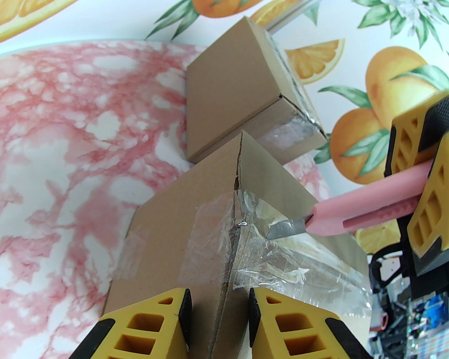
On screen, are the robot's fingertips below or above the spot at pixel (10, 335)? In the image, the robot's fingertips are above the spot at pixel (10, 335).
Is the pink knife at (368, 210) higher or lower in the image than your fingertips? In the image, the pink knife at (368, 210) appears higher than the fingertips.
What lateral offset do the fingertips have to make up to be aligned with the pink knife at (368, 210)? Maybe 6.3cm to the right.
